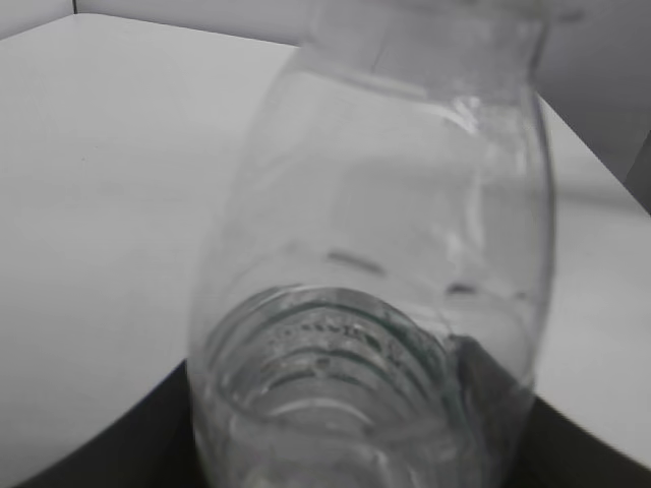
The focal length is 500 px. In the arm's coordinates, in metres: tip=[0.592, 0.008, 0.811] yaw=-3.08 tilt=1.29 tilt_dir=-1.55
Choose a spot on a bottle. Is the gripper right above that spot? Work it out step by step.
Bottle: pixel (406, 202)
Where the gripper would land: below the picture
Gap right in the picture ≈ 0.061 m
Gap up in the picture ≈ 0.199 m
Picture right, in the arm's axes = (cos(yaw), sin(yaw)) = (cos(-3.08), sin(-3.08)) = (-0.998, -0.062)
Picture up, in the arm's axes = (-sin(yaw), cos(yaw)) = (0.062, -0.998)
Move = gap right · picture right + gap up · picture up = 0.061 · (-0.998, -0.062) + 0.199 · (0.062, -0.998) = (-0.049, -0.202) m
New position = tip + move = (0.592, 0.008) + (-0.049, -0.202) = (0.543, -0.194) m
Distance to move = √((-0.049)² + (-0.202)²) = 0.208 m
Lined up (within 0.02 m)? 0.208 ≥ 0.02, so no
